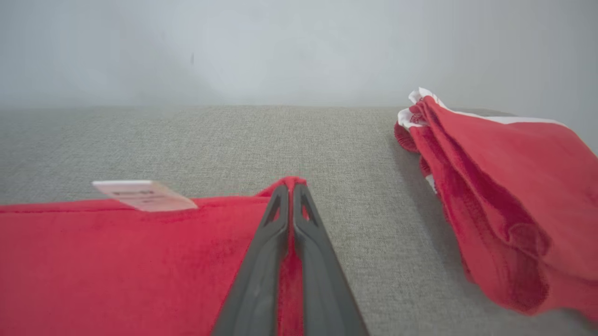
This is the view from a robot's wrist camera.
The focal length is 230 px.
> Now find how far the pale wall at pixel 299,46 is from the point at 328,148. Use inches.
9
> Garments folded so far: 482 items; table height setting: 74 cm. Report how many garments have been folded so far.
So far, 482 garments have been folded.
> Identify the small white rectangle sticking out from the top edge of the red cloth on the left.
It is a fabric label or tag attached to the red cloth.
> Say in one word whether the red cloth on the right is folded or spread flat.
Folded
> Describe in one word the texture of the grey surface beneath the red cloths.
Woven
